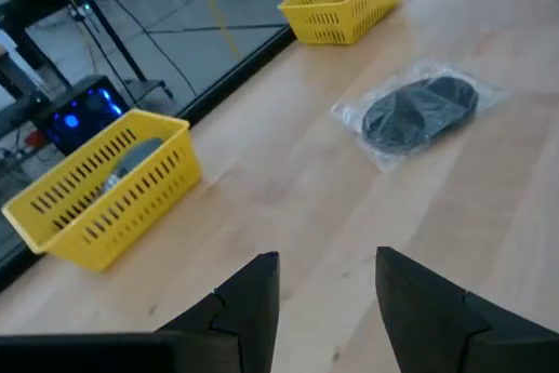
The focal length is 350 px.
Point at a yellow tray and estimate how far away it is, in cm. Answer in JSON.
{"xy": [77, 225], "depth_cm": 25.3}
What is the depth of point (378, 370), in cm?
16.9
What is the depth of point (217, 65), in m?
2.88
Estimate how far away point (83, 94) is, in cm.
234.7
